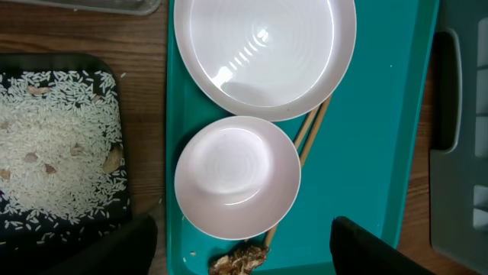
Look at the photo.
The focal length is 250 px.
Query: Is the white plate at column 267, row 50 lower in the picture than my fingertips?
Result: No.
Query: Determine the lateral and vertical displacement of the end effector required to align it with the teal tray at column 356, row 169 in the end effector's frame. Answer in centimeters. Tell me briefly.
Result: You'd move 14.3 cm to the right and 10.2 cm down.
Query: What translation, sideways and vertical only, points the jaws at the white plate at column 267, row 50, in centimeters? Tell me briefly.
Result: Just 2.4 cm to the right and 4.1 cm up.
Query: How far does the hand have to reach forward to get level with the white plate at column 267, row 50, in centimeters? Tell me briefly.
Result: Estimated 20.2 cm.
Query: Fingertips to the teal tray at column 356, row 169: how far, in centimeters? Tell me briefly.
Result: Around 26.2 cm to the teal tray at column 356, row 169.
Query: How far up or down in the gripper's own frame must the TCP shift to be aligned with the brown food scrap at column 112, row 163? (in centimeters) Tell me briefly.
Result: The gripper should go 5.7 cm down.
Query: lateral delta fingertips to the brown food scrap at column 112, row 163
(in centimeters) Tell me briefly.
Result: That's 13.0 cm to the left.
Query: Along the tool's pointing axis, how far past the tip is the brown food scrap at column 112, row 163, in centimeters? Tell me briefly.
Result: Something like 13.6 cm.
